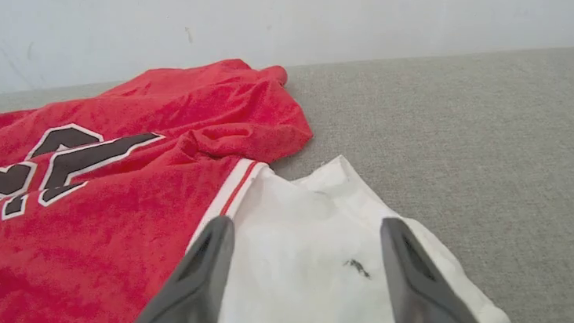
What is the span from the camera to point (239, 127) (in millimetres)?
233

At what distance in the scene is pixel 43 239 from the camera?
0.191 m

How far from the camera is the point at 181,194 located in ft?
0.656

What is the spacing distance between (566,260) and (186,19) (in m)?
0.493

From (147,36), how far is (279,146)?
384 mm

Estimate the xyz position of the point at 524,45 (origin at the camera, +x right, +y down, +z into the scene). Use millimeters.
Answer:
(315, -155, 506)

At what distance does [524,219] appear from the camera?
0.630ft

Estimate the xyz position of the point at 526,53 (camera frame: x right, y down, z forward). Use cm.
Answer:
(24.0, -10.9, 38.0)

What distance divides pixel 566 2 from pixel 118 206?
55.5 cm

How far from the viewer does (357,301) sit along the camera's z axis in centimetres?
16.4

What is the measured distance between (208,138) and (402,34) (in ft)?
1.227

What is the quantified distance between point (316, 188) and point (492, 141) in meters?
0.127

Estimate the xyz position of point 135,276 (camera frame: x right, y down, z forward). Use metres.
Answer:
(-0.068, 0.052, 0.175)

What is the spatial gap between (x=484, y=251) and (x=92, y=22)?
54.6cm

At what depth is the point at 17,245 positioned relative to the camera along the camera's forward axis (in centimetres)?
19.1

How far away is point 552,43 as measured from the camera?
500mm

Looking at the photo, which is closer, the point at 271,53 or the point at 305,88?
the point at 305,88

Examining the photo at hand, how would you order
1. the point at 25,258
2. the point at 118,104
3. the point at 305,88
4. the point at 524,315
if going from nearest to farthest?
the point at 524,315, the point at 25,258, the point at 118,104, the point at 305,88

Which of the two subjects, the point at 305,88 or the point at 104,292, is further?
the point at 305,88

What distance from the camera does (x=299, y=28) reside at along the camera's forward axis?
51.6cm

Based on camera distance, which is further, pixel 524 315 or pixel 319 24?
pixel 319 24

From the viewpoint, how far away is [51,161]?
0.244 metres

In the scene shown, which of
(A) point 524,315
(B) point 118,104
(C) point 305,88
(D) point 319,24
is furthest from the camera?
(D) point 319,24
